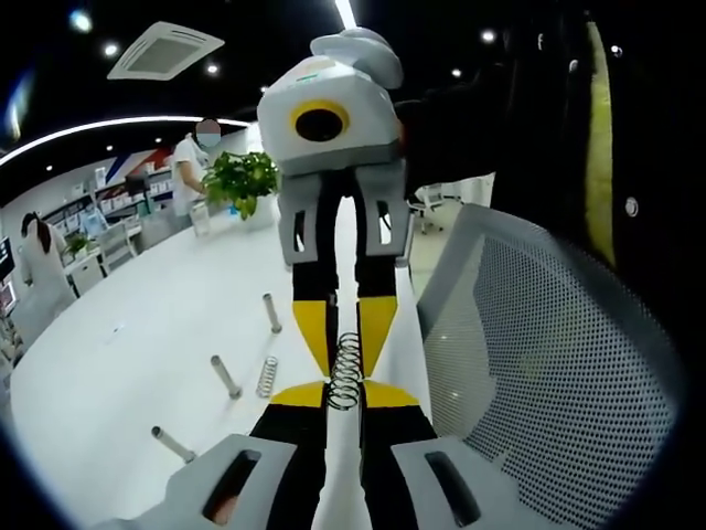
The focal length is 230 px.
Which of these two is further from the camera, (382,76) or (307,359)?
(307,359)

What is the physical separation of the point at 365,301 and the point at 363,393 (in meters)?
0.05

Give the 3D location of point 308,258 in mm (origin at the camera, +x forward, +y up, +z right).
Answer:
(136, 9, -23)

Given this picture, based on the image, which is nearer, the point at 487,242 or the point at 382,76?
the point at 382,76

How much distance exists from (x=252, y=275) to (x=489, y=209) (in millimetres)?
465

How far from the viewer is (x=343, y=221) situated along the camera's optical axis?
83.3cm

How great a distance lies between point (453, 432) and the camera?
16.5cm

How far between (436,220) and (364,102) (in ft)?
13.93

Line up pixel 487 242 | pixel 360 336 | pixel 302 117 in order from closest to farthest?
pixel 302 117 < pixel 360 336 < pixel 487 242

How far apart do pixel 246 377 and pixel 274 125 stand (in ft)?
0.84

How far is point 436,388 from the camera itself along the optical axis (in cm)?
22.1

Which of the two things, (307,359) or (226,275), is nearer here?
(307,359)

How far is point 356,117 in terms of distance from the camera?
0.320 feet

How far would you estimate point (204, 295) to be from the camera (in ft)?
1.39

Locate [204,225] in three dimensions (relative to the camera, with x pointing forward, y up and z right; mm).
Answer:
(890, 213, -643)

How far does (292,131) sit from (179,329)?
383mm

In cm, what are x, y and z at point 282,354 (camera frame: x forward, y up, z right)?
(27.4, -10.2, -8.2)

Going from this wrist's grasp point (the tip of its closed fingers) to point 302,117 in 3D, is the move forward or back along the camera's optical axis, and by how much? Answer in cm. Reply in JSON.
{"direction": "back", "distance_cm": 2.4}

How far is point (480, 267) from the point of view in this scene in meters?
0.25

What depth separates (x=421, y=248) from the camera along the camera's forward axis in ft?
9.64

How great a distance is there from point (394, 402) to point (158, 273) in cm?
80.1

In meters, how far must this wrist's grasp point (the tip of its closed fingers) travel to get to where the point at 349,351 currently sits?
0.02

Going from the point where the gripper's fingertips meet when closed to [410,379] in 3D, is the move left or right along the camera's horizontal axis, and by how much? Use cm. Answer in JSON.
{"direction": "right", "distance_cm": 6.4}

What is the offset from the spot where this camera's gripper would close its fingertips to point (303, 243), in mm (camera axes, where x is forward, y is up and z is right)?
(23, 77, -30)

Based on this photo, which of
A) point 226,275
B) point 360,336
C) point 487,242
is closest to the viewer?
point 360,336

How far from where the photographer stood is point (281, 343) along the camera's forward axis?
291mm

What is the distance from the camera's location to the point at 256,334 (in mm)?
312
